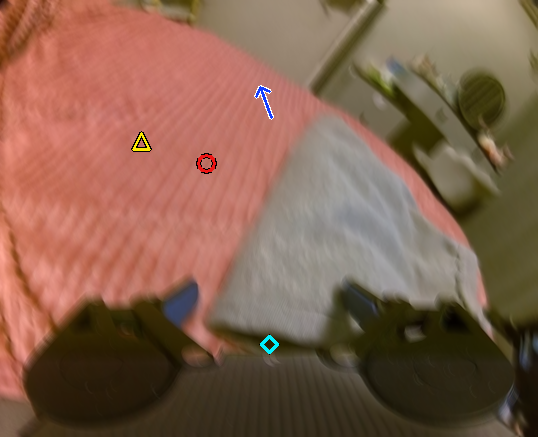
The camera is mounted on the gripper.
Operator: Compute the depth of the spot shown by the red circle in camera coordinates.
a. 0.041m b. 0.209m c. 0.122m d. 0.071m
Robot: b
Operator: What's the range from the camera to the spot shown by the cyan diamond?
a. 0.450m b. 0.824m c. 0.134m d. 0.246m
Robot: c
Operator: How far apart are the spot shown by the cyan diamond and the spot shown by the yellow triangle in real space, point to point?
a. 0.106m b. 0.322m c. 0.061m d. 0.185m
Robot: d
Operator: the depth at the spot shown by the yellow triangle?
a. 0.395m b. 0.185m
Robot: b
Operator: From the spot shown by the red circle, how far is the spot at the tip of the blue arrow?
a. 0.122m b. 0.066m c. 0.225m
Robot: c
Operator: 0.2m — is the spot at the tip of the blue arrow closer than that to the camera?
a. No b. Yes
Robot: a
